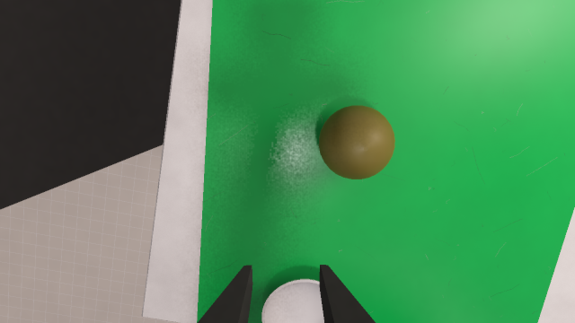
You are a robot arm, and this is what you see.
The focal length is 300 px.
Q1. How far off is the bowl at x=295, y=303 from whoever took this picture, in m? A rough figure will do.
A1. 0.34 m

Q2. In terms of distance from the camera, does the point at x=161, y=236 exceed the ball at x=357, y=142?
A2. yes

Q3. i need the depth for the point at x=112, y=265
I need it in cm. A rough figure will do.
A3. 134 cm

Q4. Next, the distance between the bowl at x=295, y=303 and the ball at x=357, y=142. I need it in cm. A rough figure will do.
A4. 21 cm

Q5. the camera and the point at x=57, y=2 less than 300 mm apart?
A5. no

